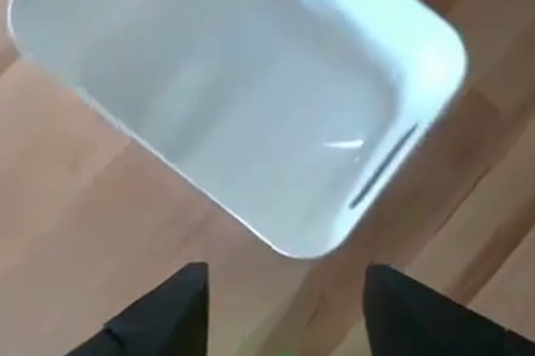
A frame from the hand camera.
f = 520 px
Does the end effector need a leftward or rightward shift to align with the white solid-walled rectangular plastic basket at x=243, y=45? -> From what I can see, left.
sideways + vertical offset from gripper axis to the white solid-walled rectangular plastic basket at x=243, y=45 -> Move the gripper 15 mm left and 35 mm up.
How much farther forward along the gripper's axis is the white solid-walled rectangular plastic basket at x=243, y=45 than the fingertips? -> 246 mm forward.
